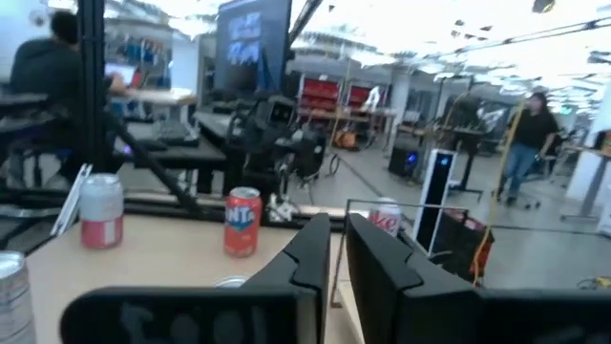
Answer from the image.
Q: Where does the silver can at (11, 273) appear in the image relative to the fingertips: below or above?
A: below
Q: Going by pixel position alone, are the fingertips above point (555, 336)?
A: yes
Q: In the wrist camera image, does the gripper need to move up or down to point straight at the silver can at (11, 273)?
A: down
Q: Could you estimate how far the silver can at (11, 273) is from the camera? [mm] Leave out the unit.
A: 265
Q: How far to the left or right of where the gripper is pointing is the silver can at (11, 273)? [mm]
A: left: 269
